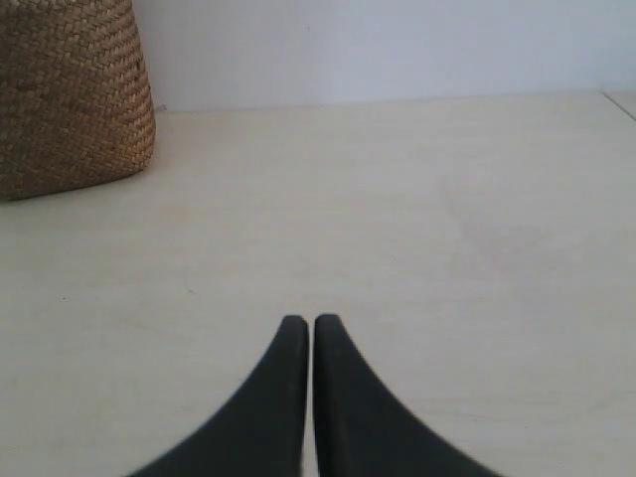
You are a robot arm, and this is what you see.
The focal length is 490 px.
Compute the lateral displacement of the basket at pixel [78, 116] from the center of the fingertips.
The side-to-side move that centers the gripper on the basket at pixel [78, 116] is 21.7cm left.
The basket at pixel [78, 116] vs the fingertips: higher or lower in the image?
In the image, the basket at pixel [78, 116] appears higher than the fingertips.
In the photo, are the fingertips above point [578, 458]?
Yes.
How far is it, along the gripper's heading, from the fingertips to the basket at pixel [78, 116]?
Only counting the approach direction, the basket at pixel [78, 116] is forward of the fingertip plane by 36.4cm.
